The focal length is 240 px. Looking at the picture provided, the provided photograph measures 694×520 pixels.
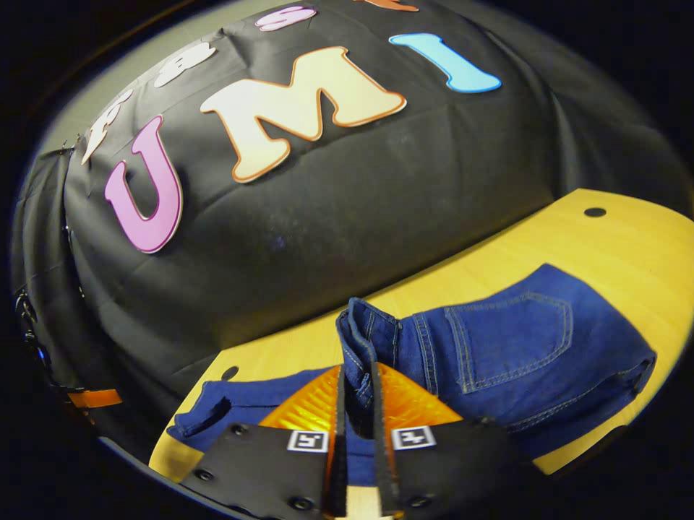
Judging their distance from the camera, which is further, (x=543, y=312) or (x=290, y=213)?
(x=290, y=213)

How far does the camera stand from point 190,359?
516mm

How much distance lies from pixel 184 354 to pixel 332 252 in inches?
22.71

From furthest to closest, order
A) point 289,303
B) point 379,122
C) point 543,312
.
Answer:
point 289,303 → point 379,122 → point 543,312

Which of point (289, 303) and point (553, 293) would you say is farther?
point (289, 303)

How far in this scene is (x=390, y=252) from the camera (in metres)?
0.423

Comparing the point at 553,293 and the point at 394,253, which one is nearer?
the point at 553,293

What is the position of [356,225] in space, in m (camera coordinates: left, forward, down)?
(-0.016, 0.404, -0.069)

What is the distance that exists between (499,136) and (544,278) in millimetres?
361

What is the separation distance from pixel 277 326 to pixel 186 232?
0.313m

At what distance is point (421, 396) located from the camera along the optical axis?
0.283ft

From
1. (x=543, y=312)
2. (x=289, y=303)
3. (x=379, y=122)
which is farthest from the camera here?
(x=289, y=303)

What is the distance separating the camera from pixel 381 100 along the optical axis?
331 mm

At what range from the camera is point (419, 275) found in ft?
1.445

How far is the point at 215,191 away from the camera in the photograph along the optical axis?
1.227 ft

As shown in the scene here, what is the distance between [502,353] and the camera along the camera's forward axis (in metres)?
0.147

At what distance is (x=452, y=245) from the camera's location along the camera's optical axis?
1.378 ft

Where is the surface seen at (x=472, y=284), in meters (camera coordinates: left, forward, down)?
(-0.196, 0.322, 0.042)

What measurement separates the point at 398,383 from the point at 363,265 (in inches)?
13.19

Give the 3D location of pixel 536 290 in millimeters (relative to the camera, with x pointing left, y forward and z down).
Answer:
(-202, 185, 36)

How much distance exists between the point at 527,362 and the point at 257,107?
579 millimetres

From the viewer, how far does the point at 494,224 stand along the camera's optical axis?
15.83 inches

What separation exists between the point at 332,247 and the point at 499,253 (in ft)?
1.016
